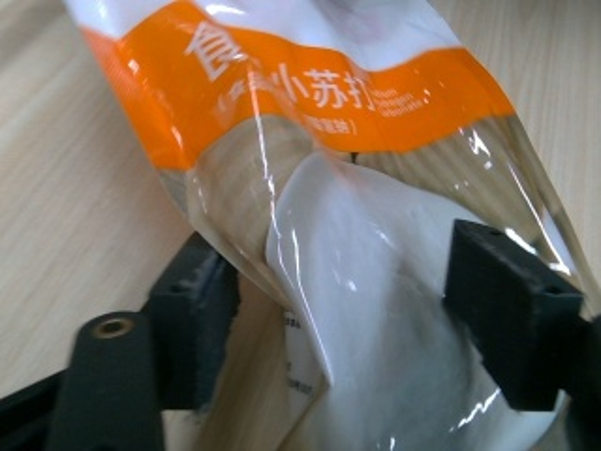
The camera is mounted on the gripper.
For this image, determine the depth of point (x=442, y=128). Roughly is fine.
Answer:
about 14 centimetres
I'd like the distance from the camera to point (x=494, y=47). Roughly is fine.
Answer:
about 20 centimetres
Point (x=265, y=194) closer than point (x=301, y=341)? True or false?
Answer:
true
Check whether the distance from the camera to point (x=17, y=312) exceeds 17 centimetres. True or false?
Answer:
false
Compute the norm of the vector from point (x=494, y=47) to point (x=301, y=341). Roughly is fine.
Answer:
about 18 centimetres
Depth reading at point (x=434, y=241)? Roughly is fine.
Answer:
about 11 centimetres
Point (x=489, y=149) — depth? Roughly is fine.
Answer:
about 15 centimetres
